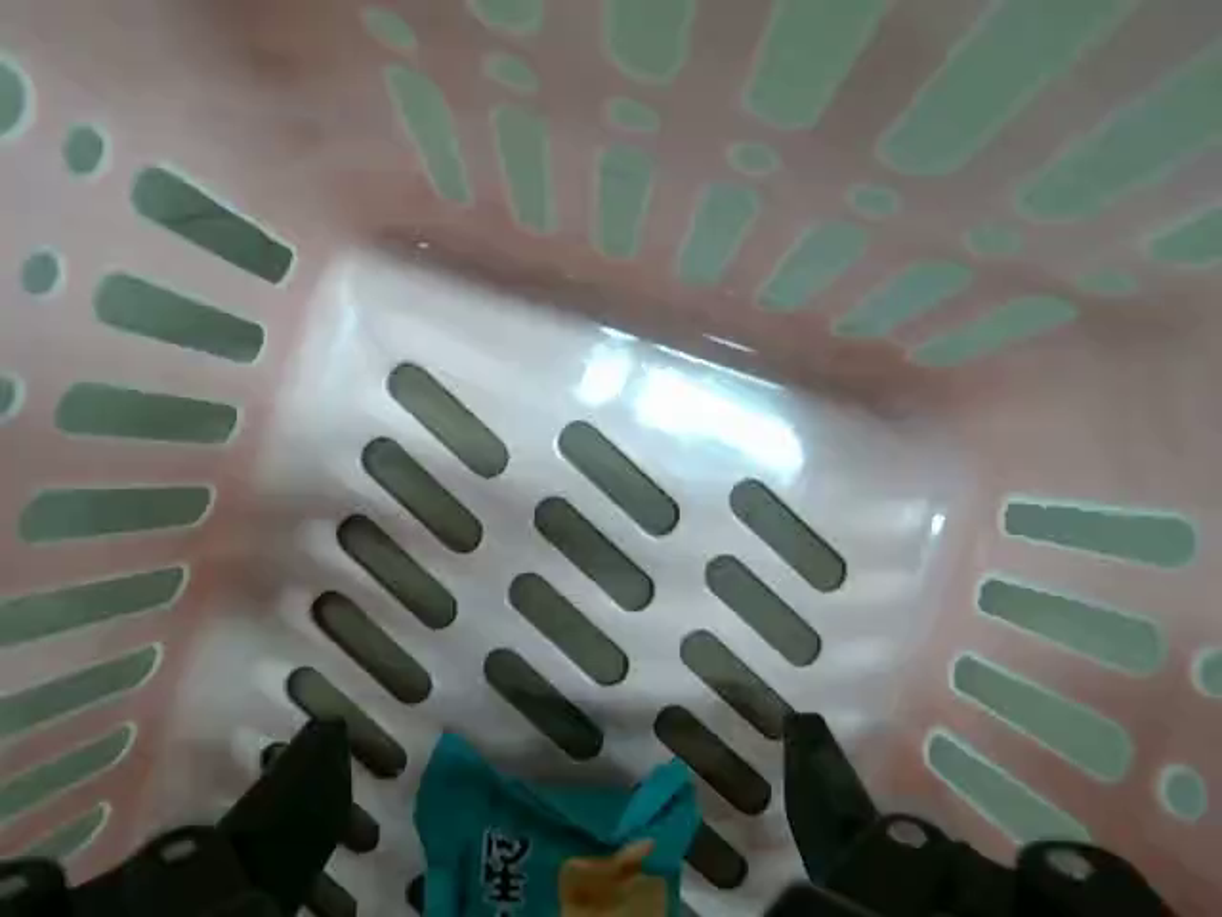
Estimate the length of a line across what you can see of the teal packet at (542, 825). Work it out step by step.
True size ~ 5.6 cm
Edges: (417, 825), (699, 825)
Apparent size = 699 - 417 = 282 px
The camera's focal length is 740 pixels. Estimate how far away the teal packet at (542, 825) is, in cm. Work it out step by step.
Depth = focal length * true size / apparent size = 740 * 5.6 / 282 = 14.7 cm
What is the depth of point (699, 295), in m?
0.155
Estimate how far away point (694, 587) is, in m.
0.171
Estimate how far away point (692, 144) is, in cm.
9.9
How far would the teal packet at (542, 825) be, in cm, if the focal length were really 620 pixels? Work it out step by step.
Depth = focal length * true size / apparent size = 620 * 5.6 / 282 = 12.3 cm
